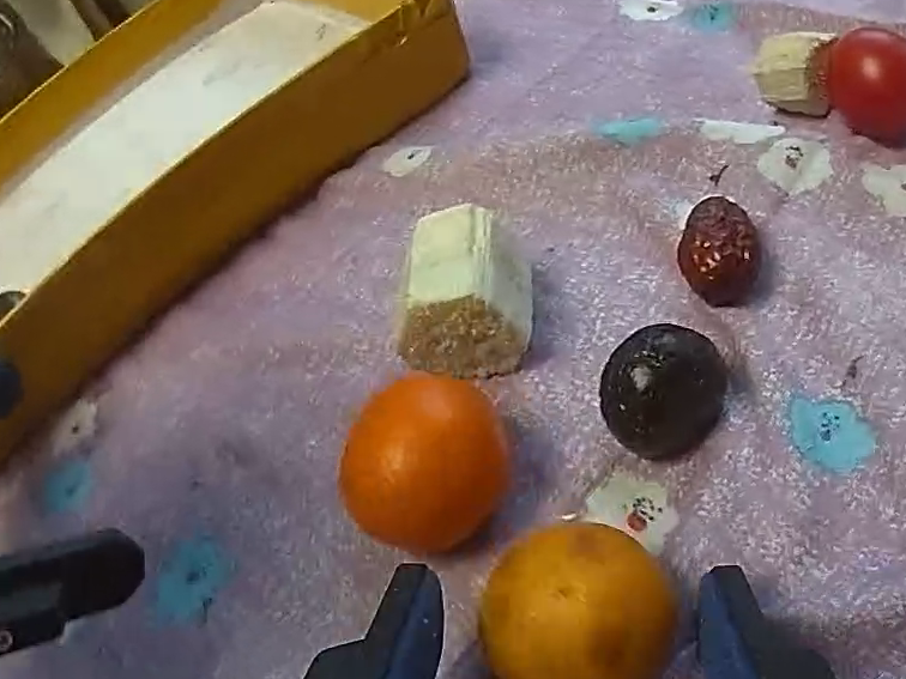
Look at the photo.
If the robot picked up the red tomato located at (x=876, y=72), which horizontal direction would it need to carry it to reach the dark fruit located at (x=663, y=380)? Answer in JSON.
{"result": "left"}

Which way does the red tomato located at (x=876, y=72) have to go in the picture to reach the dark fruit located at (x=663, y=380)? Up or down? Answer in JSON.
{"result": "down"}

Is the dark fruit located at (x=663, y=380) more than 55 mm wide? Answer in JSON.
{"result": false}

